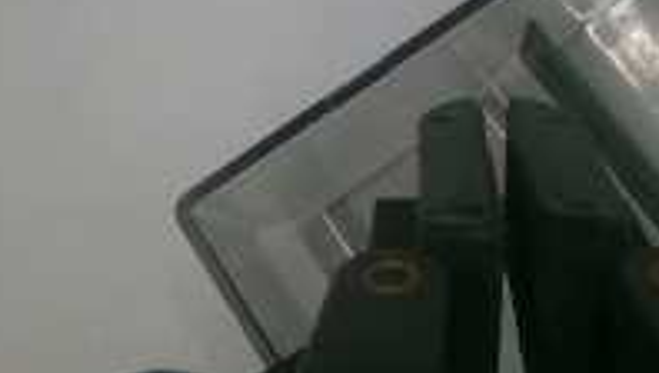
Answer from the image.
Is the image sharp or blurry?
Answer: The image is somewhat blurry and low in detail.
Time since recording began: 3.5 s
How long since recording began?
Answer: It has been 3.5 s since recording began.
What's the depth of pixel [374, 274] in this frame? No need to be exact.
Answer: approx. 3 inches
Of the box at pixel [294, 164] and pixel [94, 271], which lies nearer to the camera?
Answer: the box at pixel [294, 164]
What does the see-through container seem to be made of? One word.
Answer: Plastic
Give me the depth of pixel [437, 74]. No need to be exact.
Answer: approx. 5 inches
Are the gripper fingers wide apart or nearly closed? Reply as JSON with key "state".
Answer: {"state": "nearly closed"}
